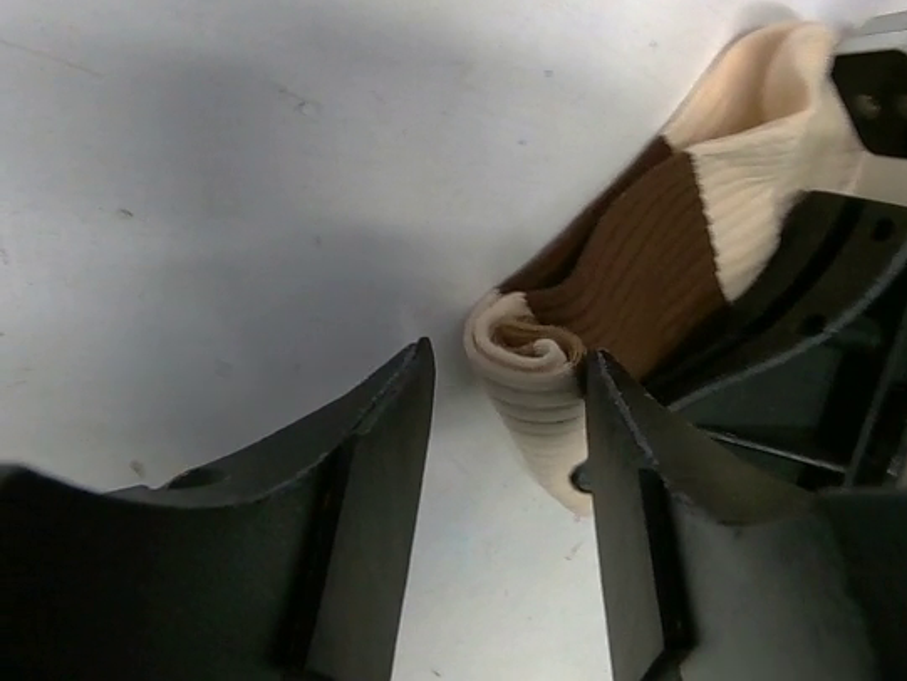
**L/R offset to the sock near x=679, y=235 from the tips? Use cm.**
5 cm right

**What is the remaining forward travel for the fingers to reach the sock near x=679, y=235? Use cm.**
6 cm

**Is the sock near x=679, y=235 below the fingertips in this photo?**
no

